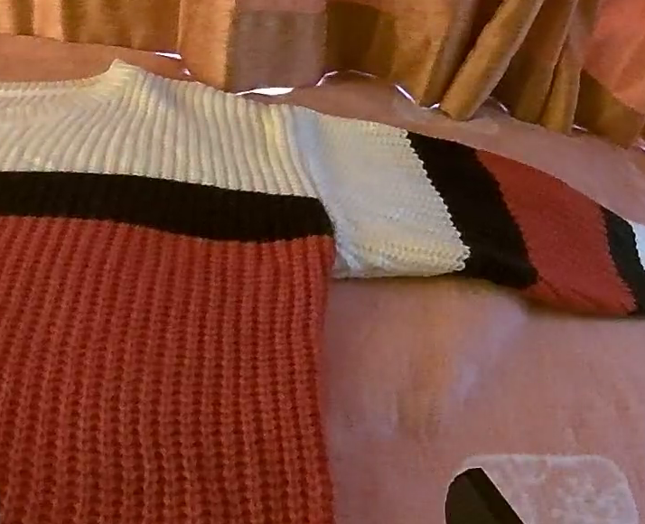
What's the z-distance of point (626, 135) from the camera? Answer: 59.1 cm.
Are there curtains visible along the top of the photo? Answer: Yes, there are.
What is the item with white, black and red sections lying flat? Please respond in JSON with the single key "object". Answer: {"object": "sweater"}
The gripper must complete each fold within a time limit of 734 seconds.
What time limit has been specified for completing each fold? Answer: 734 seconds
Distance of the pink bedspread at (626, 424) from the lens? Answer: 31.3 cm.
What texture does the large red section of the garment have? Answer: Ribbed knit
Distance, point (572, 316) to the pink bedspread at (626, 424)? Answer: 8.5 cm.
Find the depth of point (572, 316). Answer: 36.4 cm.
